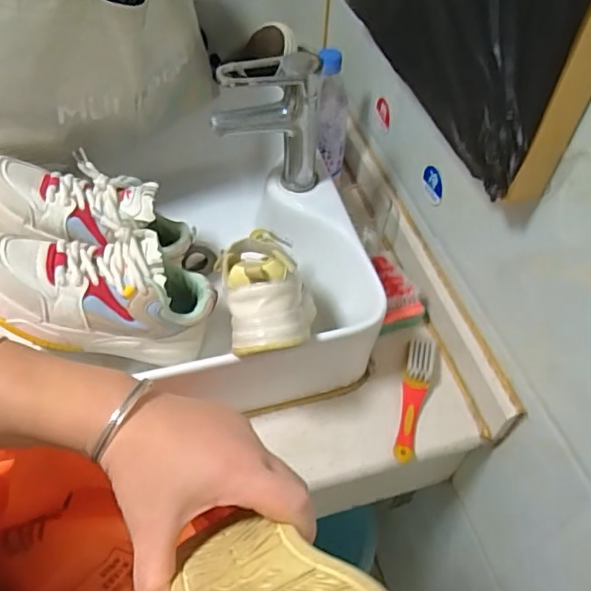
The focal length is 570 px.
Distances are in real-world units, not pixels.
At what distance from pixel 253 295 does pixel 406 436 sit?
10.04 inches

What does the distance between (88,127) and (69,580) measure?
476mm

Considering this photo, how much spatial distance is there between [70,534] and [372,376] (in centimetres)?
37.9

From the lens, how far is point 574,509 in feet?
1.83

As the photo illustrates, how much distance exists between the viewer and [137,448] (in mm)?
322

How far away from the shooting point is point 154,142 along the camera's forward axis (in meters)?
0.84

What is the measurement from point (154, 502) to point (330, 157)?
0.64m

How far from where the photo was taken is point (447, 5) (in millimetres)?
585

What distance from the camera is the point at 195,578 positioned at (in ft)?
0.99

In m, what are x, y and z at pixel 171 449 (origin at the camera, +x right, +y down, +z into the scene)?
(-0.071, 0.088, 0.322)

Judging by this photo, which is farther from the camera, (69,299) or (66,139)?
(66,139)

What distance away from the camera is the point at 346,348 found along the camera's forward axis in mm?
644

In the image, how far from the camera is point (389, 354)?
72.2cm

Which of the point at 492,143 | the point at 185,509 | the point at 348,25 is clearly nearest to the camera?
the point at 185,509

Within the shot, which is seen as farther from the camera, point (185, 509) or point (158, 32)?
point (158, 32)

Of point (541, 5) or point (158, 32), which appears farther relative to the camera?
point (158, 32)

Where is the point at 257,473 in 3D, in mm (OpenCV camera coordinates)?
(-22, 101, 322)

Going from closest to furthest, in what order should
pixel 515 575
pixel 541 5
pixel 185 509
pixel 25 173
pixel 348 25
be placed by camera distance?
pixel 185 509
pixel 541 5
pixel 25 173
pixel 515 575
pixel 348 25

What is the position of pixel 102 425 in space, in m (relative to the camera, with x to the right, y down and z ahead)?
(-0.111, 0.075, 0.325)

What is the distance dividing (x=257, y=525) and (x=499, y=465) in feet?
1.44

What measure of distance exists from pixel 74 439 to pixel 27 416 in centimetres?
2.9

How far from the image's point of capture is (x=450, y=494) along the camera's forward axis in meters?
0.89

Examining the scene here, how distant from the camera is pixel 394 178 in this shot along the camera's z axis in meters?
0.84
